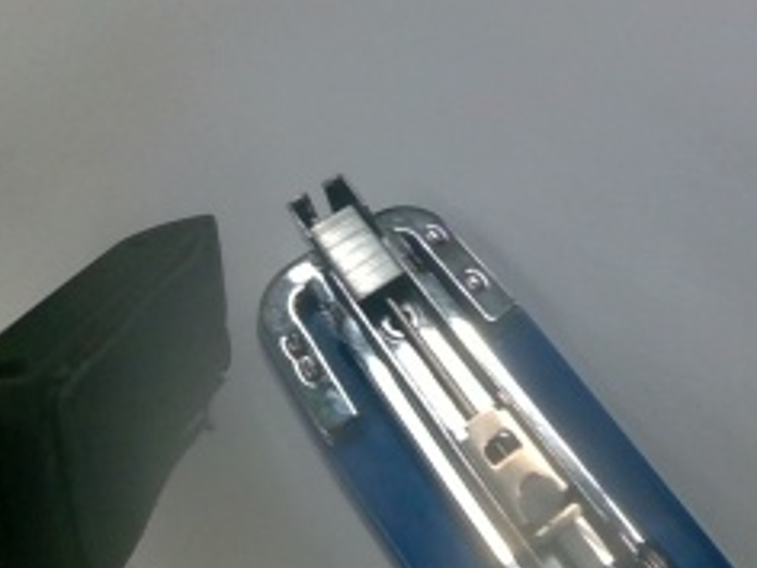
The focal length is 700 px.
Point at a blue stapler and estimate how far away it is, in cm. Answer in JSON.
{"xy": [508, 492], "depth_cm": 12.5}
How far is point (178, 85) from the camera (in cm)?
25.5
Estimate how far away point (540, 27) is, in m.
0.254
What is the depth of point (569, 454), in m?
0.137
